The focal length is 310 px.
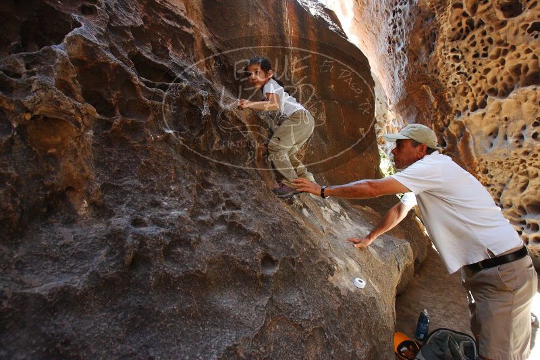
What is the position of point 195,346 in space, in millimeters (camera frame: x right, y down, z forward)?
(-305, 681, 1280)

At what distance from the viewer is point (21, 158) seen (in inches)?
49.8

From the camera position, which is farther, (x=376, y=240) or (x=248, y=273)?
(x=376, y=240)

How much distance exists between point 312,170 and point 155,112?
2.38 m

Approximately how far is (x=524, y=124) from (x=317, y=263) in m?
4.08

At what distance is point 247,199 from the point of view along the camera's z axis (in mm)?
1994

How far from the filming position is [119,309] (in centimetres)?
123

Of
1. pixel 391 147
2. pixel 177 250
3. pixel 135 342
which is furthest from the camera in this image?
pixel 391 147

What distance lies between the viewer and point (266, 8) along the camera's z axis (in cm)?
376

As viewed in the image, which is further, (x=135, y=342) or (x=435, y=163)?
(x=435, y=163)

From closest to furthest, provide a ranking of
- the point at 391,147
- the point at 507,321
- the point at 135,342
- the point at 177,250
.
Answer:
the point at 135,342, the point at 177,250, the point at 507,321, the point at 391,147

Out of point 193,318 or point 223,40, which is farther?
point 223,40

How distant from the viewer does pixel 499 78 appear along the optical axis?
14.4 feet

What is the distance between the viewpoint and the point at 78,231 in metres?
1.32

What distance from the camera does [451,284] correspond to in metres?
3.88

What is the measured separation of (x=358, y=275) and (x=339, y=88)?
285cm

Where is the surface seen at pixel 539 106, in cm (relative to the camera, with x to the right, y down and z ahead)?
(351, -96, 407)

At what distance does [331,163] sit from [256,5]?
83.5 inches

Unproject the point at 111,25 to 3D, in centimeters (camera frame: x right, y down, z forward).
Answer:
(-96, -94, 190)

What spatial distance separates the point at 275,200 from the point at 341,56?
2.97 metres

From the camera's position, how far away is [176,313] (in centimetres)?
133

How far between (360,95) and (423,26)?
5.74 ft

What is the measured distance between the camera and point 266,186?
7.41ft
